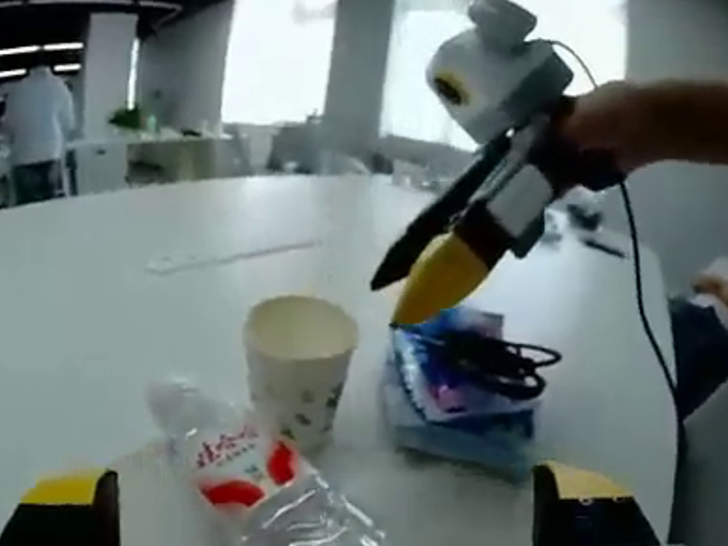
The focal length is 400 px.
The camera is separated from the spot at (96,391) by 9 inches.
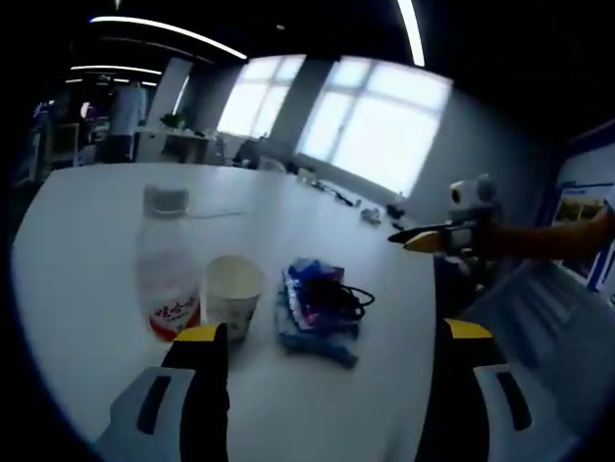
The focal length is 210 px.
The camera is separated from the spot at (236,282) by 9 inches.
